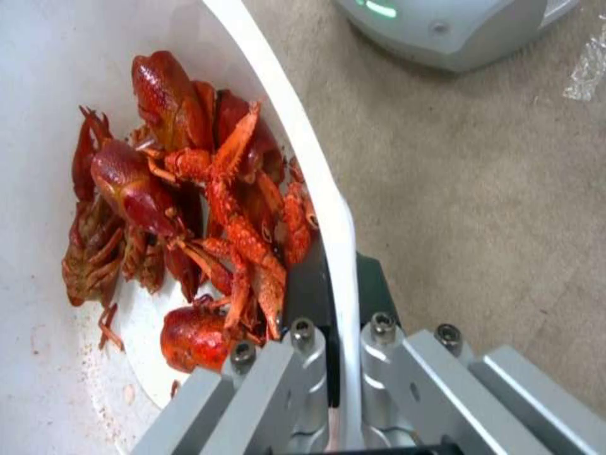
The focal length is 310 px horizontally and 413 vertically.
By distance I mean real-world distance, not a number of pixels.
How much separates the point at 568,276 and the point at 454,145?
0.942ft

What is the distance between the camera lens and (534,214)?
2.031 ft

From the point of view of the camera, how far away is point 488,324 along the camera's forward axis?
2.118 ft

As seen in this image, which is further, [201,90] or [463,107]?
[463,107]

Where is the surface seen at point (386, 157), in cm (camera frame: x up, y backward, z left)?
(12.7, -74.9, -20.3)

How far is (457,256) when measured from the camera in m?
0.673

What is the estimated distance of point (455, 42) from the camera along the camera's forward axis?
0.541 m

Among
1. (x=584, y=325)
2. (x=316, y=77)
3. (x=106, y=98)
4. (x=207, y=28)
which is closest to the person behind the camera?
(x=207, y=28)

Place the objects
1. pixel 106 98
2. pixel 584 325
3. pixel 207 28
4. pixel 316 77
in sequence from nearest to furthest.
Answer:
pixel 207 28 → pixel 106 98 → pixel 584 325 → pixel 316 77

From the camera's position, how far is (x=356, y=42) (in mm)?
789

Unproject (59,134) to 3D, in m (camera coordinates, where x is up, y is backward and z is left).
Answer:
(0.040, -0.174, 0.139)

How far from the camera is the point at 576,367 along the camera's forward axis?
23.15 inches

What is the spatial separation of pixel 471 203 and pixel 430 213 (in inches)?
3.32

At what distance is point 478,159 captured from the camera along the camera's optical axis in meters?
0.664

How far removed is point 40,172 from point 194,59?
10.8 cm

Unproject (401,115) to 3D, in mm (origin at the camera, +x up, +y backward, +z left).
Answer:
(201, -737, -237)

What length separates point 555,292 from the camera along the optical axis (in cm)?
60.2

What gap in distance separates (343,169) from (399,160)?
0.138m

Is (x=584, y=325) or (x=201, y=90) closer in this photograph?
(x=201, y=90)

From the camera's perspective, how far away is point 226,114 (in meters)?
0.153

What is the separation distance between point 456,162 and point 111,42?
2.253ft

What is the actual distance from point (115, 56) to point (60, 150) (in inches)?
2.26

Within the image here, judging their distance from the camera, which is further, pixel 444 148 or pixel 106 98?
pixel 444 148
